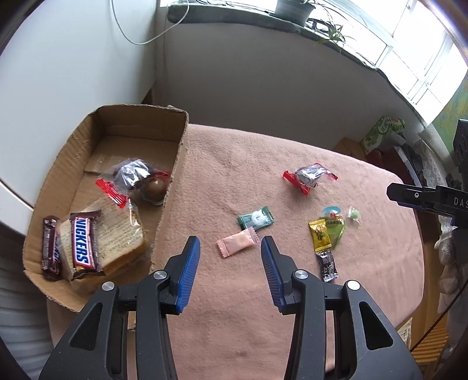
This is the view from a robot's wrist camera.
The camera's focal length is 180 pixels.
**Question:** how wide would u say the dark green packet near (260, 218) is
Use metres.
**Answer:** 0.023 meters

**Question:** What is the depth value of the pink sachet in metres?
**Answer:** 0.207 meters

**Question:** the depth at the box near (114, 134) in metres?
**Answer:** 0.243 meters

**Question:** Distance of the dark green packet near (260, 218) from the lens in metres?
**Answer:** 0.230 meters

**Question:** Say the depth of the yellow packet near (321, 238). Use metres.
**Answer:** 0.229 meters

